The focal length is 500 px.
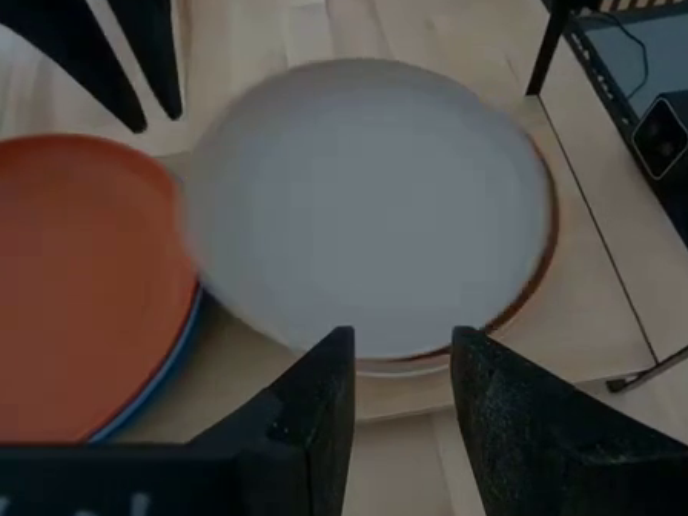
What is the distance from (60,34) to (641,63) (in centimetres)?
44.0

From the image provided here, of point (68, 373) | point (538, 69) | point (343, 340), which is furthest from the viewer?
point (538, 69)

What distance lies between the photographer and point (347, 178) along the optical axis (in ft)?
0.972

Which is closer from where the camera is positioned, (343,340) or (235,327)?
(343,340)

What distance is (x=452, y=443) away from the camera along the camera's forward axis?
0.926 ft

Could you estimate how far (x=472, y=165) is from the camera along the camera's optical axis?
0.955 feet

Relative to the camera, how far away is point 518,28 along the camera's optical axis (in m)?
0.459

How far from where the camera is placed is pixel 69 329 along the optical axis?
258 millimetres

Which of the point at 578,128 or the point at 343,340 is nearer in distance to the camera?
the point at 343,340

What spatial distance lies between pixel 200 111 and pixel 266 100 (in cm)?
16.1

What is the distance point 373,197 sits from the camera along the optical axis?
0.954ft

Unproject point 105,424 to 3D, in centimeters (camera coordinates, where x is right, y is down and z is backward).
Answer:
(-10.2, 7.1, -21.5)

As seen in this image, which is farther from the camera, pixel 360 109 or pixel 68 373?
pixel 360 109

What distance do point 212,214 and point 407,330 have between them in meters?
0.120

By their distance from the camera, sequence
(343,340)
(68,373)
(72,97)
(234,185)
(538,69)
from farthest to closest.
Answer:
1. (72,97)
2. (538,69)
3. (234,185)
4. (68,373)
5. (343,340)

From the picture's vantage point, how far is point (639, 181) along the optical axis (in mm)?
363

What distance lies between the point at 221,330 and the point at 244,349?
18mm

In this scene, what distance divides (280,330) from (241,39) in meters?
0.352

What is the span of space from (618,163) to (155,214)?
1.089 feet

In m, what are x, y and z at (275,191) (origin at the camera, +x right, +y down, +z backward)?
(-0.039, -0.038, -0.289)

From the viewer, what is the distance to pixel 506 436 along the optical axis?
2.95 inches

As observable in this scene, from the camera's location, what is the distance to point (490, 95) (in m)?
0.419

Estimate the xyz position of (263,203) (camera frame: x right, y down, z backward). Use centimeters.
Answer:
(-4.5, -3.1, -28.5)
